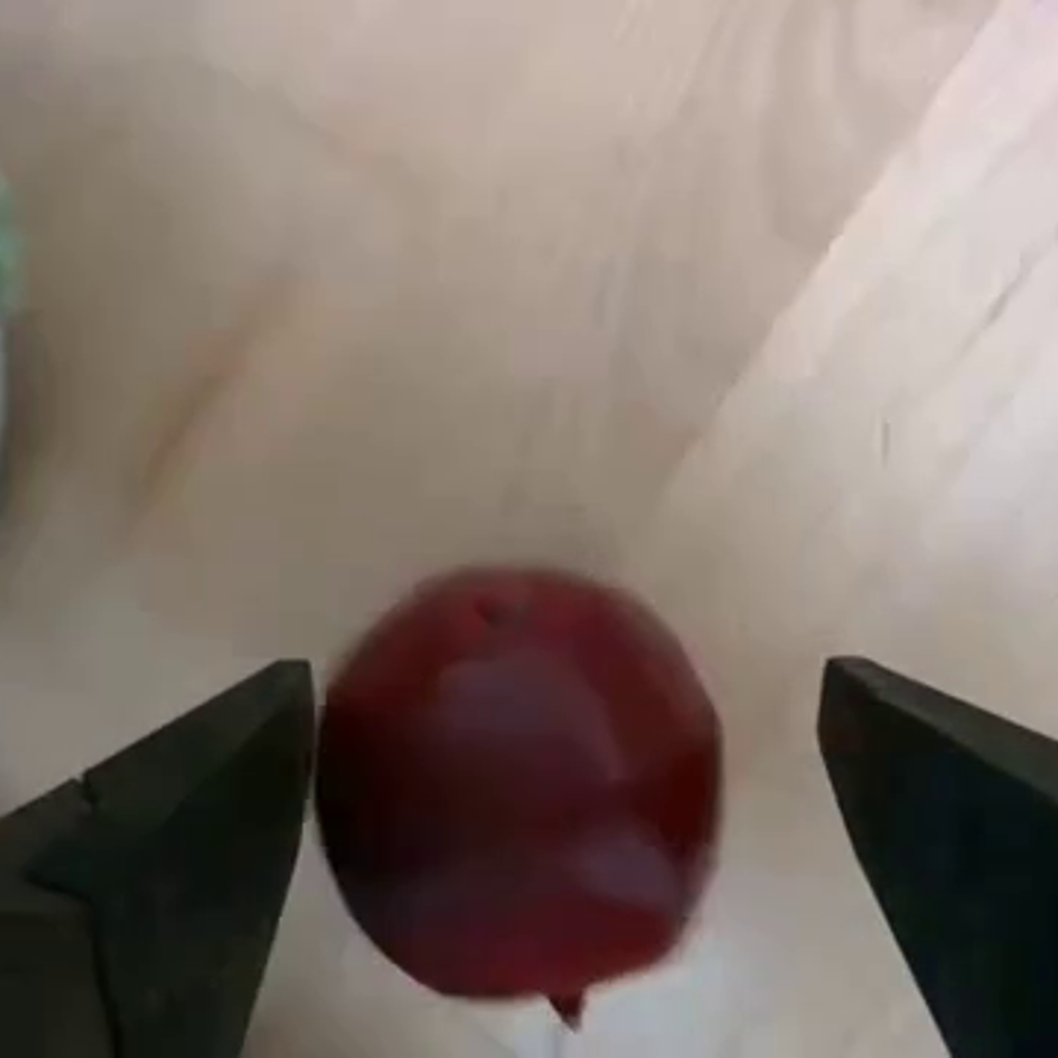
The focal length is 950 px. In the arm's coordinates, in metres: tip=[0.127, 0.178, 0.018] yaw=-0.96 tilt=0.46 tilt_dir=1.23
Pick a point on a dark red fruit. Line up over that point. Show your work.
Dark red fruit: pixel (521, 780)
Where the gripper would land: (563, 694)
Offset right in the image ≈ -0.001 m
Offset up in the image ≈ -0.007 m
Image right, in the arm's axes = (cos(yaw), sin(yaw)) = (cos(-0.96), sin(-0.96)) = (0.574, -0.819)
Image up, in the arm's axes = (-sin(yaw), cos(yaw)) = (0.819, 0.574)
Move = offset right × image right + offset up × image up = -0.001 × (0.574, -0.819) + (-0.007) × (0.819, 0.574) = (-0.006, -0.003) m
Goal = tip + move = (0.127, 0.178) + (-0.006, -0.003) = (0.121, 0.175) m
Length of the move = √((-0.006)² + (-0.003)²) = 0.007 m
Lined up to begin with (within 0.02 m)? 0.007 < 0.02, so yes
